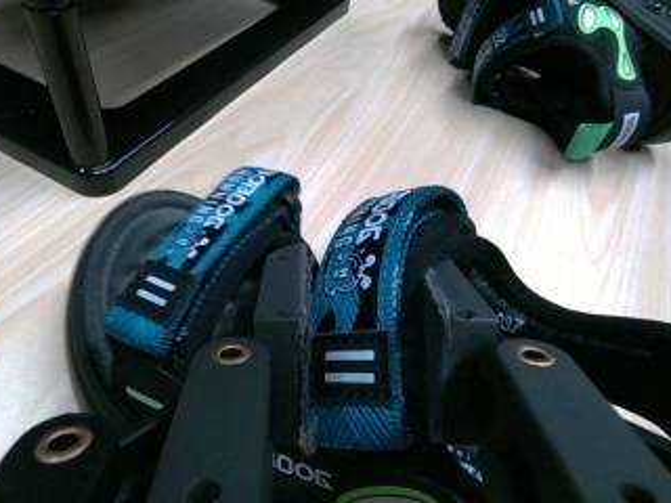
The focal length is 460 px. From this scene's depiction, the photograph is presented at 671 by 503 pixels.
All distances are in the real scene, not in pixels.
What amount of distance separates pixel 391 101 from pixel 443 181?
73 millimetres

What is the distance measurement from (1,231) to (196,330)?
0.472ft

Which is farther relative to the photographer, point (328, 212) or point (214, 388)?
point (328, 212)

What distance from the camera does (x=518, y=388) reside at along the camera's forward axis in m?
0.062

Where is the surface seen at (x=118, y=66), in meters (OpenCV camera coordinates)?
(-0.127, -0.109, 0.260)

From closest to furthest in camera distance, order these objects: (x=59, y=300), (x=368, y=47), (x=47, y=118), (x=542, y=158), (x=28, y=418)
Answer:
(x=28, y=418)
(x=59, y=300)
(x=47, y=118)
(x=542, y=158)
(x=368, y=47)

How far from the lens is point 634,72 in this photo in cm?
24.8

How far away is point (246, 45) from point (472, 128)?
5.91 inches

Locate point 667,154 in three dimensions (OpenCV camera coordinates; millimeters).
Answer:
(219, -64, 308)

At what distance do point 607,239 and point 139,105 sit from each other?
25.1 centimetres

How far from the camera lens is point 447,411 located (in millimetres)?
75

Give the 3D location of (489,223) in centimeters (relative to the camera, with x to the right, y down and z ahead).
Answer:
(7.8, -1.4, 23.5)

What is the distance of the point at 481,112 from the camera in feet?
0.979

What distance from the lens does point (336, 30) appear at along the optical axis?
0.334 meters

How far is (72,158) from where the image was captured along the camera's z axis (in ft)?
0.623

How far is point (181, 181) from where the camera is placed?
21.4 cm

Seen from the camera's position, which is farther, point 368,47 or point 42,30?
point 368,47

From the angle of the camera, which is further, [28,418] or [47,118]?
[47,118]

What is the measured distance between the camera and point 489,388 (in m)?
0.071

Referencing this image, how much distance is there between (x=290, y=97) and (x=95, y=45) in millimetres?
123

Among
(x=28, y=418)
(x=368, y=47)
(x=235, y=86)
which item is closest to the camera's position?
(x=28, y=418)

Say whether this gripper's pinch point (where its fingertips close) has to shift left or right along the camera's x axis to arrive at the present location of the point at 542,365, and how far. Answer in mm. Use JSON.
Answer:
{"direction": "right", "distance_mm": 26}

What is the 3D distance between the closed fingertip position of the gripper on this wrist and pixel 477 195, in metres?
0.155

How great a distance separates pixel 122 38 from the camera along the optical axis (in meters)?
0.277

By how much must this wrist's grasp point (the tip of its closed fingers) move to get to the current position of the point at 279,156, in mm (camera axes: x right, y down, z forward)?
(-34, -58, 124)

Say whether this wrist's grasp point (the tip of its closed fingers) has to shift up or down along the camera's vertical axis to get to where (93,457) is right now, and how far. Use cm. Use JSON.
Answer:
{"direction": "down", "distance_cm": 1.7}

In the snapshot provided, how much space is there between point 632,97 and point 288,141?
182 millimetres
